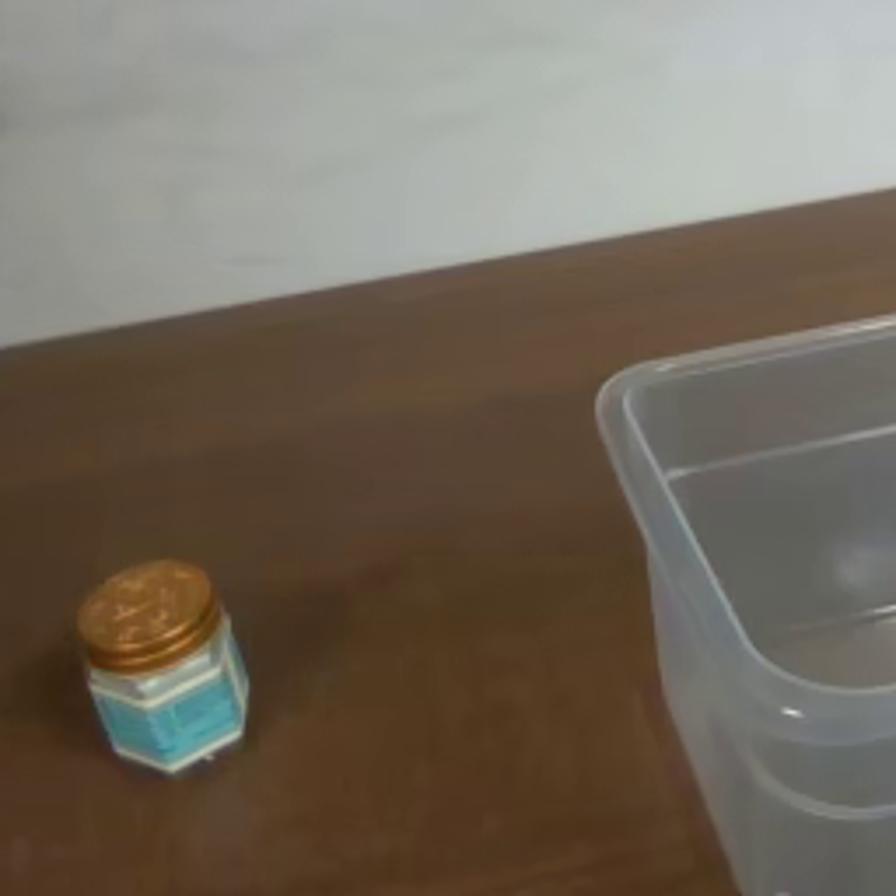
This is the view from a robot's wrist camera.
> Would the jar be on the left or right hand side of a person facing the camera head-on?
Right.
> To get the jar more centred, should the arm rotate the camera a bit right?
No.
